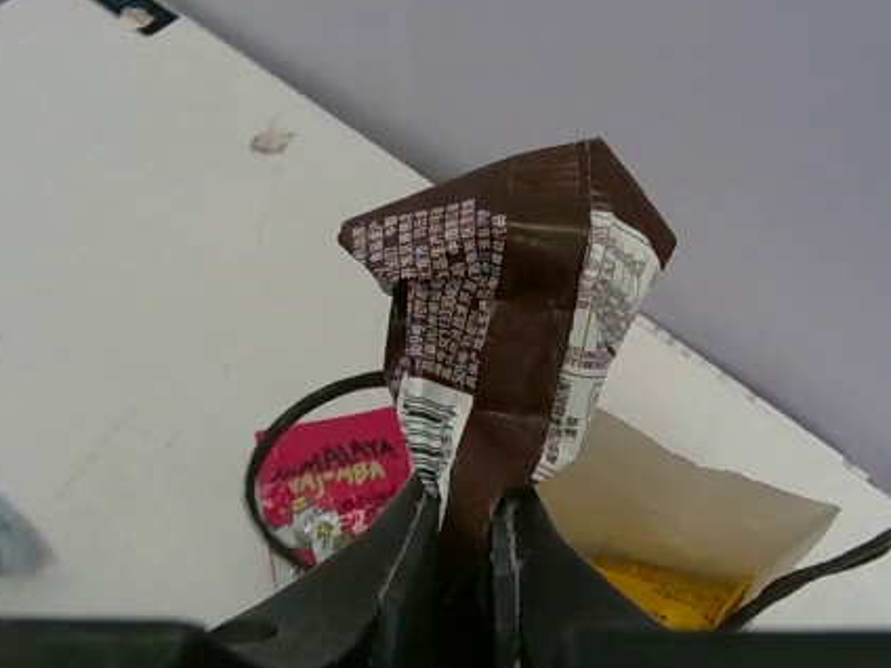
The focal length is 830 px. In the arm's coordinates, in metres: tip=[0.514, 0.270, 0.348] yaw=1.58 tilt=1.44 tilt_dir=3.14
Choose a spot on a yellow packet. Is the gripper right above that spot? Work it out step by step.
Yellow packet: at (686, 601)
Spot straight below the gripper: (472, 484)
Error right in the image ≈ 0.091 m
Error up in the image ≈ 0.040 m, after correcting for the viewing angle (in raw pixels, the point is below the landing spot)
Image right, in the arm's axes = (cos(yaw), sin(yaw)) = (cos(1.58), sin(1.58)) = (-0.009, 1.000)
Image up, in the arm's axes = (-sin(yaw), cos(yaw)) = (-1.000, -0.009)
Move = error right * image right + error up * image up = 0.091 * (-0.009, 1.000) + 0.040 * (-1.000, -0.009) = (-0.041, 0.091) m
Goal = tip + move = (0.514, 0.270) + (-0.041, 0.091) = (0.473, 0.361) m
Distance to move = sqrt((-0.041)^2 + 0.091^2) = 0.100 m
Lined up (within 0.02 m)? 0.100 >= 0.02, so no
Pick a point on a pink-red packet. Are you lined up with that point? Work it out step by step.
Pink-red packet: at (330, 473)
Spot straight below the gripper: (472, 484)
Error right in the image ≈ -0.079 m
Error up in the image ≈ 0.148 m
Image right, in the arm's axes = (cos(yaw), sin(yaw)) = (cos(1.58), sin(1.58)) = (-0.009, 1.000)
Image up, in the arm's axes = (-sin(yaw), cos(yaw)) = (-1.000, -0.009)
Move = error right * image right + error up * image up = -0.079 * (-0.009, 1.000) + 0.148 * (-1.000, -0.009) = (-0.147, -0.080) m
Goal = tip + move = (0.514, 0.270) + (-0.147, -0.080) = (0.367, 0.190) m
Distance to move = sqrt((-0.147)^2 + (-0.080)^2) = 0.167 m
Lined up (within 0.02 m)? 0.167 >= 0.02, so no
